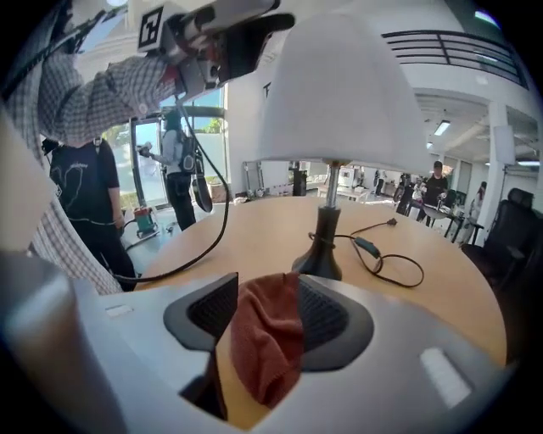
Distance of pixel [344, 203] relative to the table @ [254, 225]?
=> The table @ [254, 225] and pixel [344, 203] sit about 20.0in from each other.
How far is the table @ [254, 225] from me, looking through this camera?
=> From the look of it, the table @ [254, 225] is 16.5in from the camera.
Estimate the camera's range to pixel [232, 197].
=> The distance from the camera to pixel [232, 197] is 147.5in.
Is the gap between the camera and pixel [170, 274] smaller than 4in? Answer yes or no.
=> No
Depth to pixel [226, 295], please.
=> From where the picture was taken, pixel [226, 295] is about 2.9in away.
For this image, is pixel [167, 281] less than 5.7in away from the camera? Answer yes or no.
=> No
